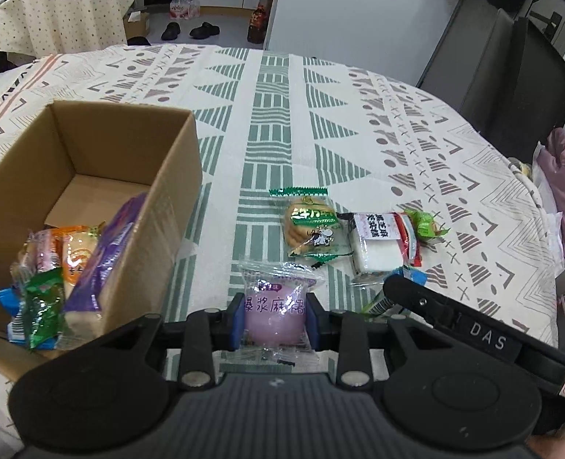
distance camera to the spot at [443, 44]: 1042 millimeters
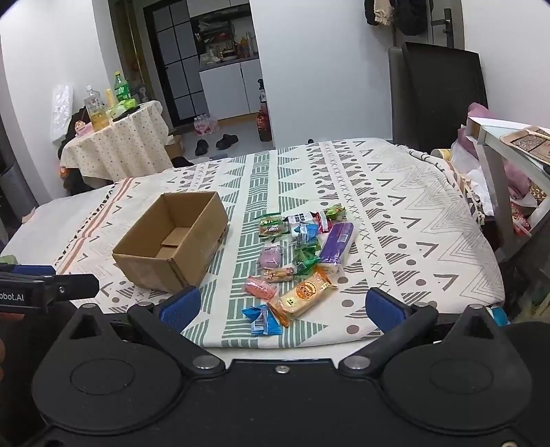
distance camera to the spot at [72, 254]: 585 millimeters
